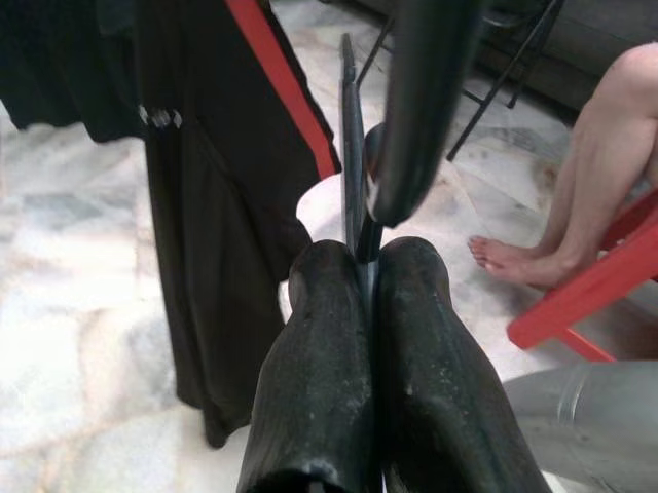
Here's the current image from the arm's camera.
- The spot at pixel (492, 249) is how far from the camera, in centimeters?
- 100.4 centimeters.
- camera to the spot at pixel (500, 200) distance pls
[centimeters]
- 118.4 centimeters.
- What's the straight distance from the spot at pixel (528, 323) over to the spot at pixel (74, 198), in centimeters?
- 109.5 centimeters.
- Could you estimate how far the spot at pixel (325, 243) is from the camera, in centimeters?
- 9.0 centimeters.
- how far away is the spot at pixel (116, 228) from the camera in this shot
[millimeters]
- 965 millimeters.
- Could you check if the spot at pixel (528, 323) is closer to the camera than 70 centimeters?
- No.
